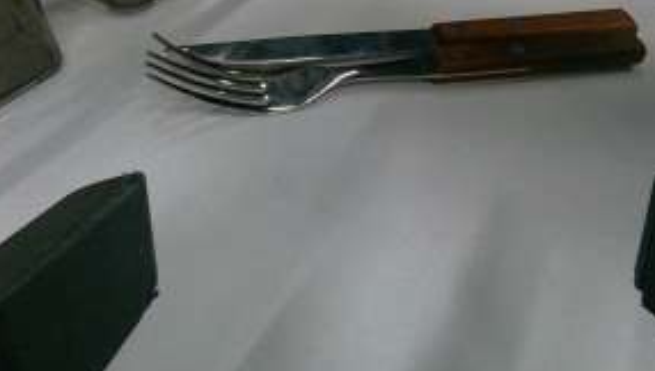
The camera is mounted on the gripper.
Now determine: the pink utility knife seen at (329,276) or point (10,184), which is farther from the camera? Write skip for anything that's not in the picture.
skip

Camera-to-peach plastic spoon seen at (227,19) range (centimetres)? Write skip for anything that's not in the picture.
skip

Give a pixel on a knife, and its distance along the optical axis in centimetres. Write skip for anything that's not in the picture.
(324,51), 19.3 cm

